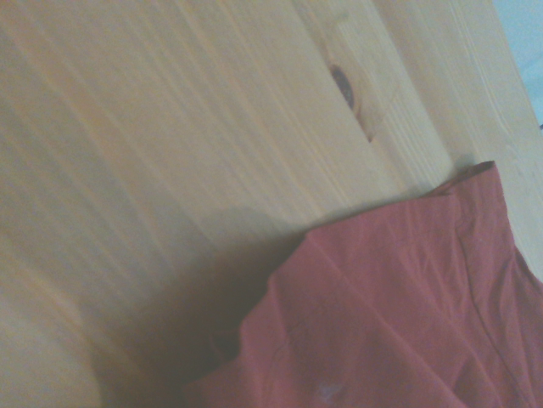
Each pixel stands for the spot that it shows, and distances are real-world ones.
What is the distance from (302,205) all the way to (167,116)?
6.1cm

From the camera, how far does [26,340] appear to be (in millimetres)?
107

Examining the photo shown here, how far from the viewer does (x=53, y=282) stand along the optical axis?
112mm

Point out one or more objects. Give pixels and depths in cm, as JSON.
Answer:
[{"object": "shorts", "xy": [399, 314], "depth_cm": 21.2}]

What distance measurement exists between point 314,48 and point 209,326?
4.56 inches

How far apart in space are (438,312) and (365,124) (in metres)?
0.090

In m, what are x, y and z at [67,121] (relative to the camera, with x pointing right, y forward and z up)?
(-0.047, 0.120, 0.020)

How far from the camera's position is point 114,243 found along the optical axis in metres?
0.125

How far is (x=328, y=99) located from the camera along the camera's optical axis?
0.202 metres

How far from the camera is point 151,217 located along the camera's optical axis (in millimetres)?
133

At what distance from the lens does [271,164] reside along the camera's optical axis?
17.1cm

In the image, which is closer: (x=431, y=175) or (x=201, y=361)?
(x=201, y=361)

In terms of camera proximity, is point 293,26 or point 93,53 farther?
point 293,26

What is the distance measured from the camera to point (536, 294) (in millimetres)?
304

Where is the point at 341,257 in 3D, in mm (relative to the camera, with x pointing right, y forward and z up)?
(27, 190, -18)

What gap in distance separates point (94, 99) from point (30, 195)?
29 mm

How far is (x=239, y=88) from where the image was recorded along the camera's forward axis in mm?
165

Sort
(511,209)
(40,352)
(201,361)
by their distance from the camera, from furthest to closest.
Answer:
(511,209) > (201,361) > (40,352)
